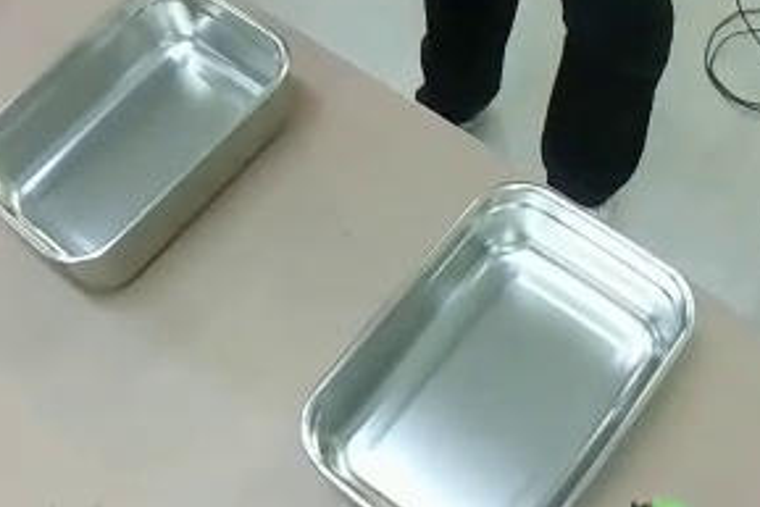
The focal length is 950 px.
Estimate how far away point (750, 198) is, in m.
1.500
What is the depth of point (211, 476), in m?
0.490
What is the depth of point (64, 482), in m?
0.497
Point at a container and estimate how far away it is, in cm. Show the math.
Location: (477, 408)
Endpoints: (400, 291), (604, 461)
Apparent size = √((604 - 400)² + (461 - 291)²) = 266 px
Physical size ≈ 13.3 cm
Distance = focal length · physical size / apparent size = 950 · 13.3 / 266 = 47.5 cm
